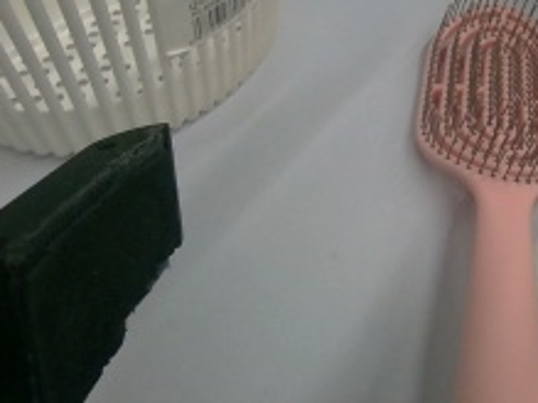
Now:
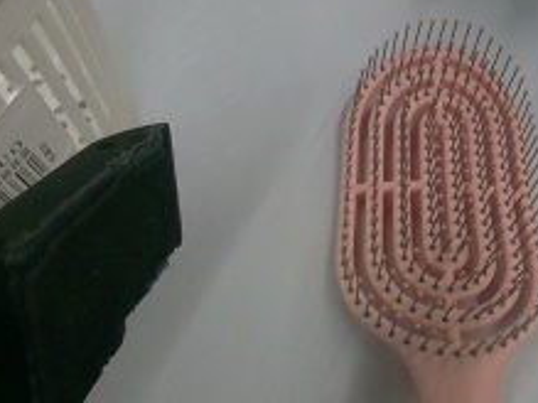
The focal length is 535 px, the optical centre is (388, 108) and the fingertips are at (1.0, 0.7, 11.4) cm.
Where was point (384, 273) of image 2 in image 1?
[452, 133]
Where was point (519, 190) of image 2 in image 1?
out of view
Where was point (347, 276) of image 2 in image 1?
[425, 133]
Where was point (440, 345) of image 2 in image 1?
[493, 172]
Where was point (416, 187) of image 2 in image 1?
[480, 91]
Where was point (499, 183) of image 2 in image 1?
out of view
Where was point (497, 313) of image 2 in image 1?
[535, 167]
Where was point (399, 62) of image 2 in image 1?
[474, 12]
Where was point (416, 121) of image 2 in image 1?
[483, 51]
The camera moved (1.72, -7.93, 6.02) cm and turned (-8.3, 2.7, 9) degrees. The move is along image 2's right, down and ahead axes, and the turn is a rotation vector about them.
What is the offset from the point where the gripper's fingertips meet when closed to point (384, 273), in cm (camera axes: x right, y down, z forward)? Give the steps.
In image 1: (452, 133)
Lens distortion: small
Without the rotation = (452, 133) rotated by (8.3, -2.7, -9) degrees = (424, 47)
Disparity in y = 47 - 273 = -226 px
Pixels from centre = 47 - 108 = -61 px
Depth = (focal length * move down - pixels from centre * move ahead) / disparity = (535 * (-7.93) - (-61) * 6.02) / (-226) = (-4242.55 - (-367.22)) / (-226) = -3875.33 / (-226) = 17.1 cm
Right of the camera = (x - centre x) * depth / focal length = (384 - 388) * 17.1 / 535 = -0.1 cm
Down from the camera = (y - centre y) * depth / focal length = (273 - 108) * 17.1 / 535 = 5.3 cm
Offset = (right, down, depth) - fingertips = (-0.1, 5.3, 17.1) - (1.0, 0.7, 11.4) = (-1.1, 4.6, 5.7) cm
Between the fingers? no
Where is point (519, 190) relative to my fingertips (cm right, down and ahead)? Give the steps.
In image 1: out of view, so can't triangulate
Estimated depth ~ 19.6 cm
Right of the camera = (x - centre x) * depth / focal length = (519 - 388) * 19.6 / 535 = 4.8 cm
Down from the camera = (y - centre y) * depth / focal length = (190 - 108) * 19.6 / 535 = 3.0 cm
Offset = (right, down, depth) - fingertips = (4.8, 3.0, 19.6) - (1.0, 0.7, 11.4) = (3.8, 2.3, 8.2) cm
Between the fingers? no
